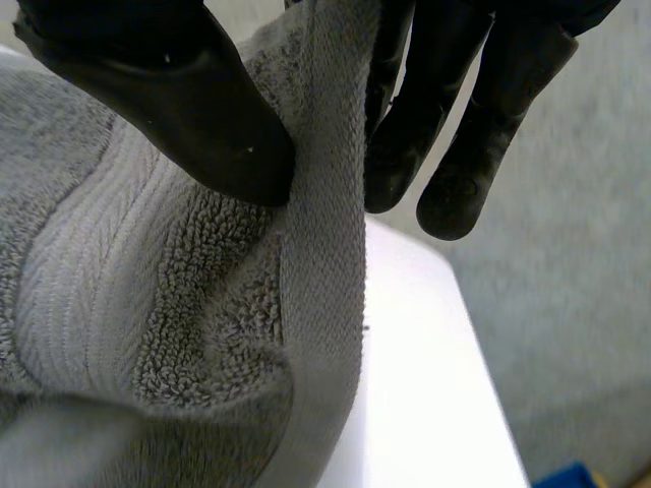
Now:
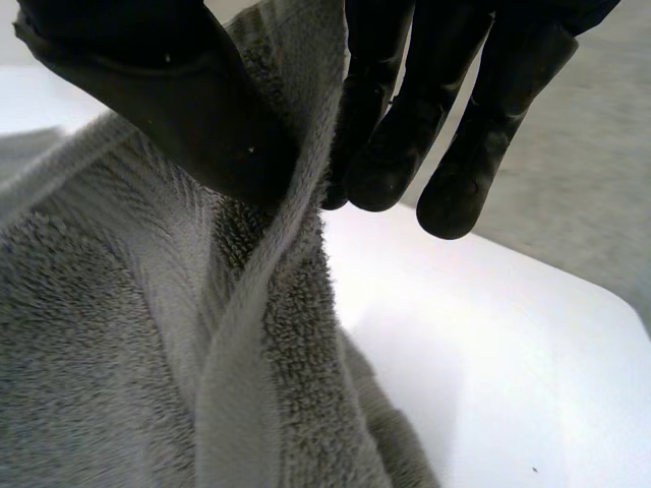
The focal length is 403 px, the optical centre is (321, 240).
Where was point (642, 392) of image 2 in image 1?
[446, 334]
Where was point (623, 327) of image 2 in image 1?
[438, 280]
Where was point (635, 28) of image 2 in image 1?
out of view
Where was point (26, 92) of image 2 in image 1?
out of view
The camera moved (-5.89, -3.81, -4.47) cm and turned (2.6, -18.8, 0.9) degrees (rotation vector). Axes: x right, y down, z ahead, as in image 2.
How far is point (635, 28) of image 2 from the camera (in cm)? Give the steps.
Same point in image 1: out of view, so can't triangulate
Depth ~ 48.4 cm
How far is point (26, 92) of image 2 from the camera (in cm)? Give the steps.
Same point in image 1: out of view, so can't triangulate
Depth ~ 70.9 cm
